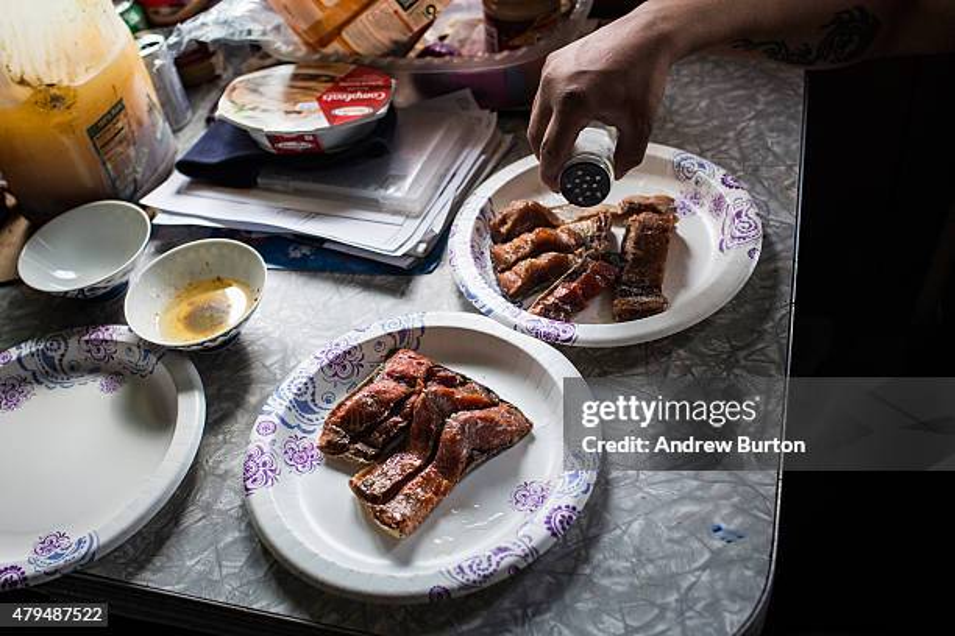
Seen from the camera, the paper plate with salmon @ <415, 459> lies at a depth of 95.2 cm.
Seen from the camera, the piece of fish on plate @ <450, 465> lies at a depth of 93.6 cm.
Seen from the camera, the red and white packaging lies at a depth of 120.1 cm.
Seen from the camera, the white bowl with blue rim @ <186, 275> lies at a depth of 109.9 cm.
